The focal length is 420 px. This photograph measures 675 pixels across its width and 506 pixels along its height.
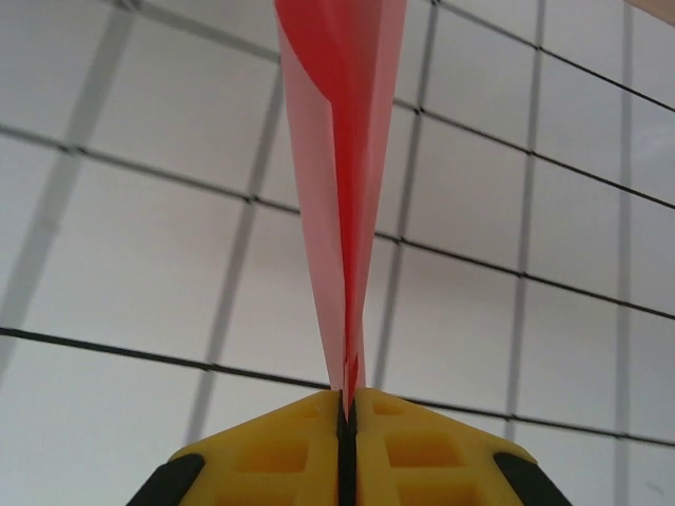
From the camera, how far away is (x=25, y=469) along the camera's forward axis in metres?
0.196

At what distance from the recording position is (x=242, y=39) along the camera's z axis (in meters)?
0.269

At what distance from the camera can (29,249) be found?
0.212 metres

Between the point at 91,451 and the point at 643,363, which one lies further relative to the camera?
the point at 643,363

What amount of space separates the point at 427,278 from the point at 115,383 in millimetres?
194

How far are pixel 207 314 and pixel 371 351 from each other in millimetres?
101

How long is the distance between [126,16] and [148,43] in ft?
0.068

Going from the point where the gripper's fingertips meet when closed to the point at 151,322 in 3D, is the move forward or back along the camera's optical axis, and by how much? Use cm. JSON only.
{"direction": "forward", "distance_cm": 13.0}

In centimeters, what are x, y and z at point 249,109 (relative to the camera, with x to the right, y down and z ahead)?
(-5.5, -9.4, 26.2)

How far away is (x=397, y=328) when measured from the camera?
10.48 inches

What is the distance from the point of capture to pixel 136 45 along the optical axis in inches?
9.74

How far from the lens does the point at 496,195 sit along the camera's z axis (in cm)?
31.0

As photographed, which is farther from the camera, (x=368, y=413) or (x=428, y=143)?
(x=428, y=143)

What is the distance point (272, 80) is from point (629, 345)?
1.091ft

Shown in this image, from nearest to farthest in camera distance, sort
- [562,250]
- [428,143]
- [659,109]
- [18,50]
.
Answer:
[18,50]
[428,143]
[562,250]
[659,109]

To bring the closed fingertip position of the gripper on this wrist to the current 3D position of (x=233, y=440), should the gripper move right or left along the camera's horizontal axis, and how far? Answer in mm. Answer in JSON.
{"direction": "left", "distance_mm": 19}

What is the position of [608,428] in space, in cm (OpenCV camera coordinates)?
(19.9, 12.6, 30.3)

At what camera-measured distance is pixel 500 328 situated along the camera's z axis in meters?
0.290

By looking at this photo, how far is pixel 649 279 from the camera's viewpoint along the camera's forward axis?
344 millimetres

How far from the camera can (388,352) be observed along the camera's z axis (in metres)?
0.262

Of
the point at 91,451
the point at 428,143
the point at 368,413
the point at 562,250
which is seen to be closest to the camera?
the point at 368,413

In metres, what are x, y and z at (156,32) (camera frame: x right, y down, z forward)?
(-0.111, -0.138, 0.253)

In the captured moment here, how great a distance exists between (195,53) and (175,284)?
0.475ft

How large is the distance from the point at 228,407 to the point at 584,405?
0.828ft

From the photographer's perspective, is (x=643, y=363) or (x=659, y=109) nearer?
(x=643, y=363)

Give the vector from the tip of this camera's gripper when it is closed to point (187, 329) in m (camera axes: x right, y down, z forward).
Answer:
(-0.084, 0.005, 0.135)

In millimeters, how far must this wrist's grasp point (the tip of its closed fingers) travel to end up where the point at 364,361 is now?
165
